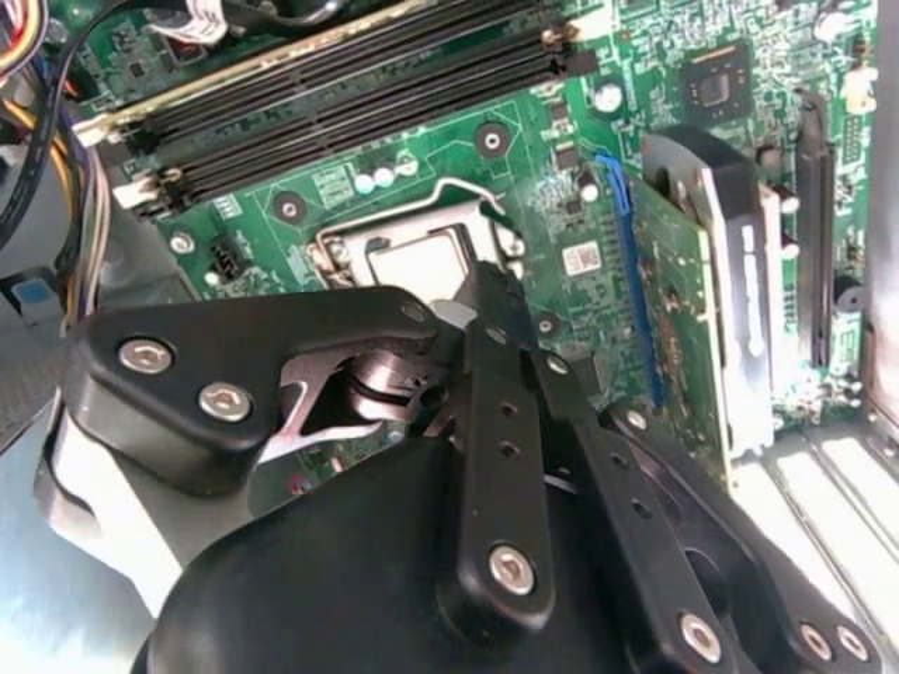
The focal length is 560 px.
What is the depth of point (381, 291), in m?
0.117
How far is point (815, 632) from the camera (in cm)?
8.0
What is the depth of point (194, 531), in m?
0.069
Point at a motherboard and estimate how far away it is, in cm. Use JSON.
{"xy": [398, 143], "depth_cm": 18.8}
